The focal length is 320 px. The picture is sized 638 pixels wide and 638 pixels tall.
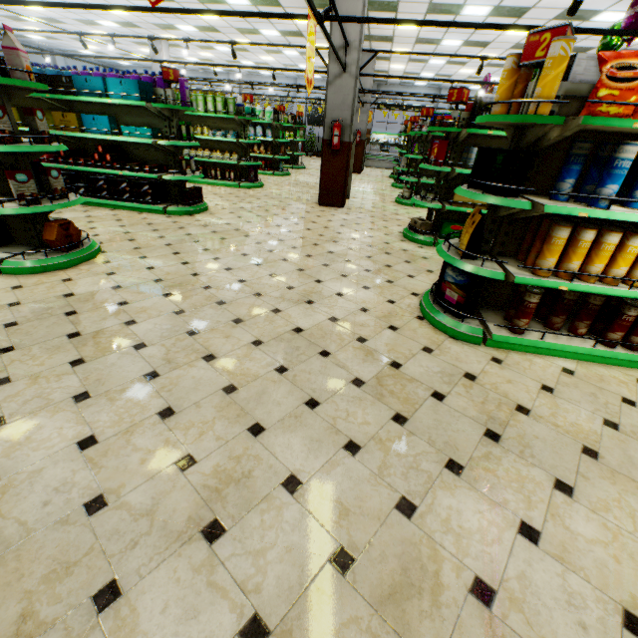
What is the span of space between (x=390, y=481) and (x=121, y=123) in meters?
7.98

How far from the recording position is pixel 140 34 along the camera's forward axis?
14820mm

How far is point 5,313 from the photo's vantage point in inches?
119

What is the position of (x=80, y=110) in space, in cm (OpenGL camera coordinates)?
(-479, 419, -640)

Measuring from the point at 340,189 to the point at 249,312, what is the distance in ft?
19.9

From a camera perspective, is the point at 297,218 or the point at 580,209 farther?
the point at 297,218

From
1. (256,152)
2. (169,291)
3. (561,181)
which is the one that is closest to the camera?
(561,181)

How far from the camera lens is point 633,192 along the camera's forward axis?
2.58 m

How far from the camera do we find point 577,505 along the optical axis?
1.79 m

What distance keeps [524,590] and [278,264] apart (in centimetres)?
407

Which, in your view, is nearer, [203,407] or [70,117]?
[203,407]

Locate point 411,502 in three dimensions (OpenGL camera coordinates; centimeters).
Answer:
(50, -100, -173)

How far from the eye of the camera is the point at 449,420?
7.46ft

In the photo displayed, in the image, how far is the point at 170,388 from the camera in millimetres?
2338

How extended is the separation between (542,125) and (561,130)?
0.49 ft

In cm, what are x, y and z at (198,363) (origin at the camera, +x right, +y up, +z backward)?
(-98, -36, -260)

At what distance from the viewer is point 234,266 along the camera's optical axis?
4.44m

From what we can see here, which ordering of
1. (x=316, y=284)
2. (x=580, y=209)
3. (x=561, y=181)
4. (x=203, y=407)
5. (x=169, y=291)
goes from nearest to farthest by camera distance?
(x=203, y=407) < (x=580, y=209) < (x=561, y=181) < (x=169, y=291) < (x=316, y=284)

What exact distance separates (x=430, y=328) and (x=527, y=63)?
7.75 feet

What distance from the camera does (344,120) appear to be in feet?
24.7

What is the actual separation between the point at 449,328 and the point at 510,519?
1.85 m

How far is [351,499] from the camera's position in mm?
1723

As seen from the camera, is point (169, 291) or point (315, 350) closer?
point (315, 350)
